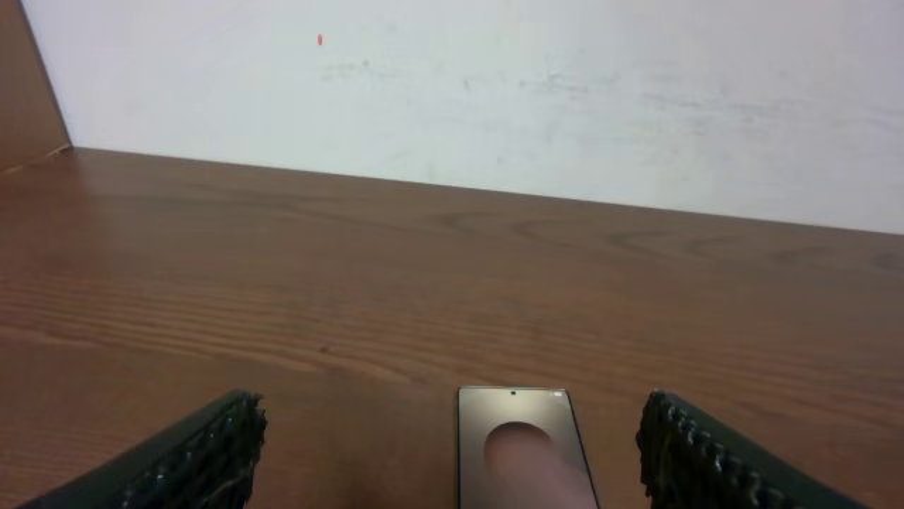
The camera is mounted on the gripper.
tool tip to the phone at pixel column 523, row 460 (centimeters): 20
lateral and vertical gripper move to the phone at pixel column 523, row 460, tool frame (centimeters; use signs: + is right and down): 4, 16
